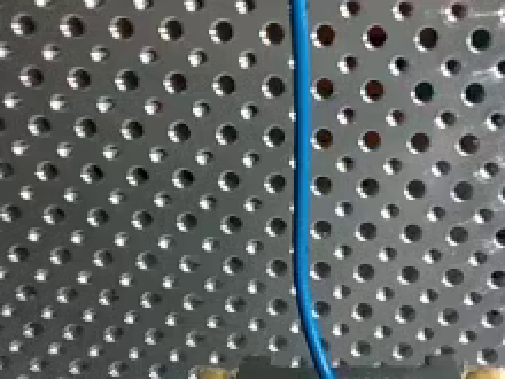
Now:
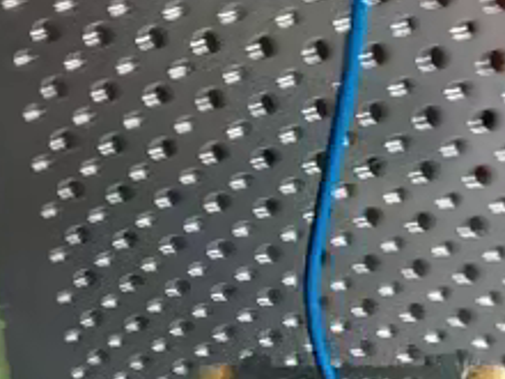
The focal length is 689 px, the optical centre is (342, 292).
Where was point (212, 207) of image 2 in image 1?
[90, 227]
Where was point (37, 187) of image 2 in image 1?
out of view
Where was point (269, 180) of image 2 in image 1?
[138, 201]
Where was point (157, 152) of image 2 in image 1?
[37, 180]
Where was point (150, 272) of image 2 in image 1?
[40, 286]
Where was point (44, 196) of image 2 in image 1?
out of view
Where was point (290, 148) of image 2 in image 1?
[153, 173]
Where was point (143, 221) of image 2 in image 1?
[30, 241]
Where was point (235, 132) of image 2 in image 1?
[105, 161]
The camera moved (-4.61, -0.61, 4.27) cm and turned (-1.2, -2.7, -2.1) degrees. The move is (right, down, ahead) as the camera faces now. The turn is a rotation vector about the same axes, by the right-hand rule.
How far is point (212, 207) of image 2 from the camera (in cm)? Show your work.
Match in image 1: (90, 227)
Lens distortion: small
With the camera's turn undone = (90, 227) rotated by (1.2, 2.7, 2.1) degrees = (128, 205)
Shift in x = 128 − 212 = -84 px
Pixels from centre = 128 − 342 = -214 px
Depth = (focal length × move right − pixels from centre × move ahead) / shift = (689 × (-4.61) − (-214) × 4.27) / (-84) = (-3176.29 − (-913.78)) / (-84) = -2262.51 / (-84) = 26.9 cm
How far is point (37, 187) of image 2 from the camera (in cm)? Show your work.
Match in image 1: out of view, so can't triangulate
Depth ≈ 27.9 cm
